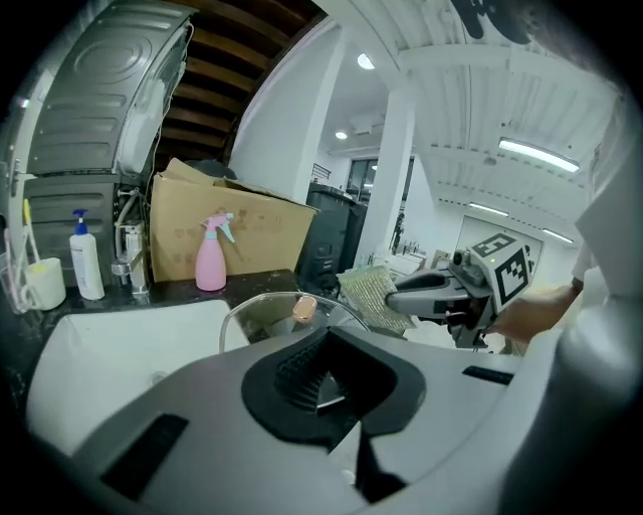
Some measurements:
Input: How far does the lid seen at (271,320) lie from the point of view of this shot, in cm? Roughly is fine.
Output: Roughly 31 centimeters.
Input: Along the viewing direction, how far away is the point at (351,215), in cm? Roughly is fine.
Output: Roughly 150 centimeters.
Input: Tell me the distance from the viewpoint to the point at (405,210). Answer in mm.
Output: Roughly 4262 millimeters.
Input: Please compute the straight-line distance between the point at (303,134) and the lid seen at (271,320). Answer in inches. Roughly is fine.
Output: Roughly 36 inches.
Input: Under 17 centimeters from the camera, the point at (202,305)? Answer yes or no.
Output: No.
